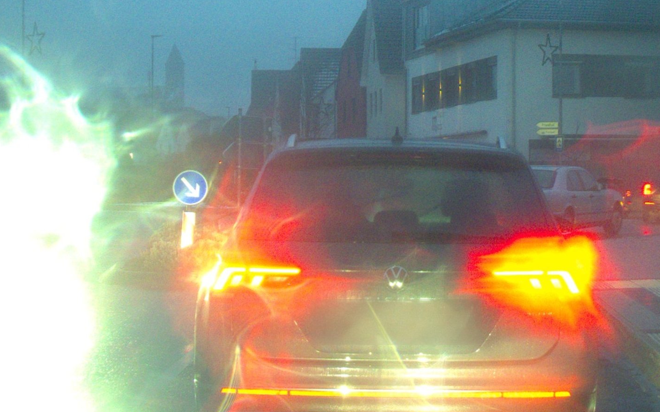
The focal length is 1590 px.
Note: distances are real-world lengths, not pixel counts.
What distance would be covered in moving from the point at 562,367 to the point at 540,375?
93mm

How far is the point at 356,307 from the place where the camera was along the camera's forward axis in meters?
6.55

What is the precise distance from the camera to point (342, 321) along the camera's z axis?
6.50m

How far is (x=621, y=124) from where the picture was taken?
63545mm

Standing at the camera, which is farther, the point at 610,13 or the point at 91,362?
the point at 610,13

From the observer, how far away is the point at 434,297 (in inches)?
256

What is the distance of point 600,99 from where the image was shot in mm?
63333

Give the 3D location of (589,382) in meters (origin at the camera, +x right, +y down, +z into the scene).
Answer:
(1.05, 0.71, 6.48)

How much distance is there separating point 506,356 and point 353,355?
0.62m

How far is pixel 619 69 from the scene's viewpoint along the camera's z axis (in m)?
63.4

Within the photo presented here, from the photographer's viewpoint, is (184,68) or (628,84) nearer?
(184,68)

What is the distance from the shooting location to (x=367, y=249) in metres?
6.56

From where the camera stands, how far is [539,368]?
648cm

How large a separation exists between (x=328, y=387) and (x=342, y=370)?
0.09 meters

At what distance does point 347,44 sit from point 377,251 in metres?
0.89

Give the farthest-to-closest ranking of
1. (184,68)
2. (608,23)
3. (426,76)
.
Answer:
(426,76), (608,23), (184,68)

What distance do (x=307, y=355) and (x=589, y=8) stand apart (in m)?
58.5

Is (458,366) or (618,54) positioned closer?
(458,366)

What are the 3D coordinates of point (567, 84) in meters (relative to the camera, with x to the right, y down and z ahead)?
(9.46, -4.81, 63.42)

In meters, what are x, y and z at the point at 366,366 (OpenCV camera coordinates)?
(0.15, 0.65, 6.50)

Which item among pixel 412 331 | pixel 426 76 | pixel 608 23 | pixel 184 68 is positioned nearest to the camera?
pixel 412 331

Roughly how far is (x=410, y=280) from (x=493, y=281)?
0.34 m

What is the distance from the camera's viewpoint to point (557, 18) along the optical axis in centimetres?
6241
